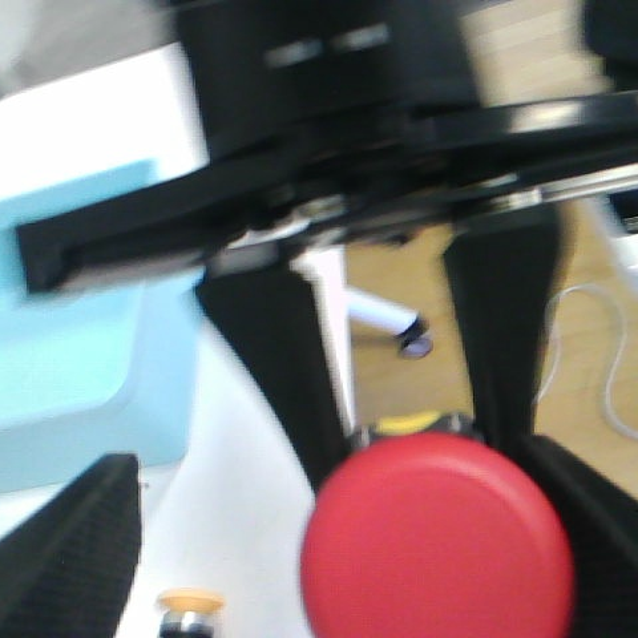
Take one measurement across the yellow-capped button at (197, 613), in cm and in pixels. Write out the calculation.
Real size ~ 2.8 cm
Opposite edges: (162, 613), (219, 613)
Size in the image = 219 - 162 = 57 px
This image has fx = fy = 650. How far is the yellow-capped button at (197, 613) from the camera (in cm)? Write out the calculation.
Depth = focal length * real size / size in the image = 650 * 2.8 / 57 = 31.9 cm
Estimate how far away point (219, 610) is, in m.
0.374
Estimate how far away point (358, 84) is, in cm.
13.8
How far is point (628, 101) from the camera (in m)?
0.146
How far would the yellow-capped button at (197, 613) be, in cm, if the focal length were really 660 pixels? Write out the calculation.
Depth = focal length * real size / size in the image = 660 * 2.8 / 57 = 32.4 cm
